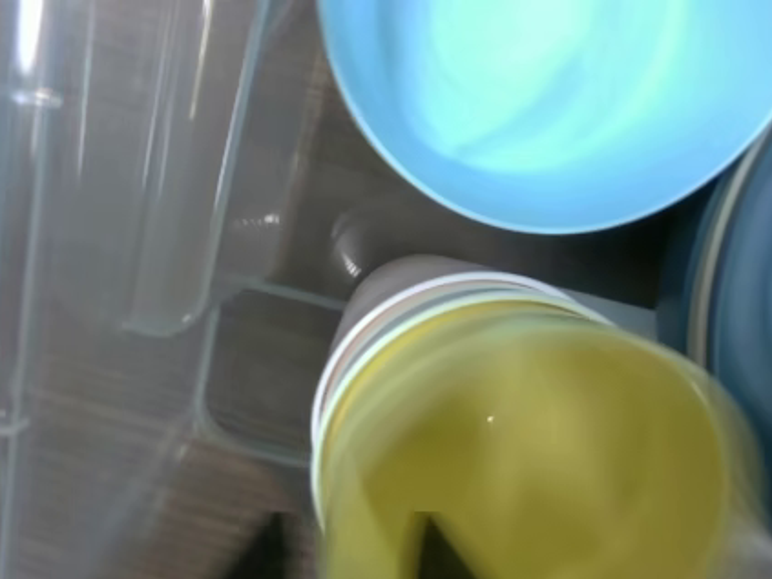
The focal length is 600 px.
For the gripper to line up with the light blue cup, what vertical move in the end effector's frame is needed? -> Up by 2 inches
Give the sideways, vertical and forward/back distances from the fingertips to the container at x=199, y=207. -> Left by 2 inches, up by 1 inch and forward by 6 inches
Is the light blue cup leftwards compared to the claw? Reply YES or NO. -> NO
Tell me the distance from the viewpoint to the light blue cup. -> Roughly 7 inches
